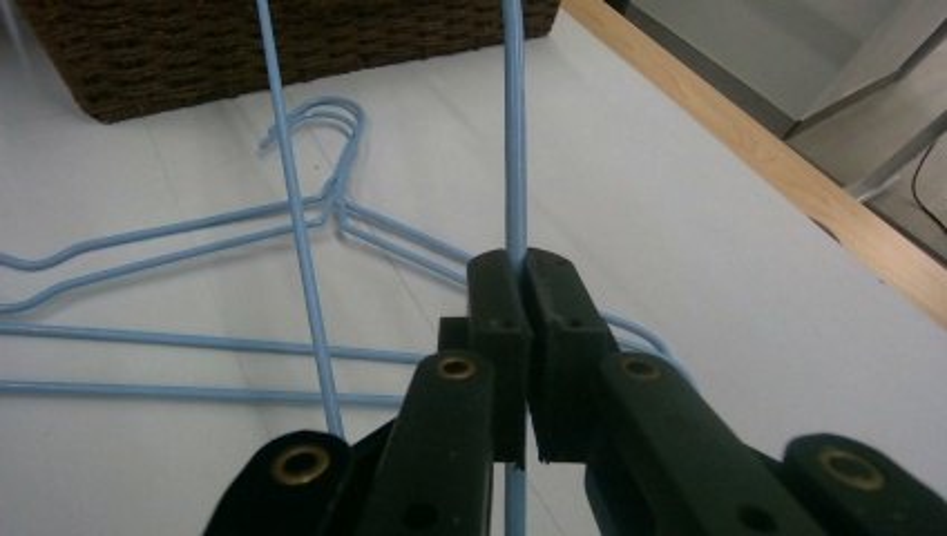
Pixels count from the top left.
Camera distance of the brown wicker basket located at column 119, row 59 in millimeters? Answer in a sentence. From where the picture was taken, the brown wicker basket located at column 119, row 59 is about 280 mm away.
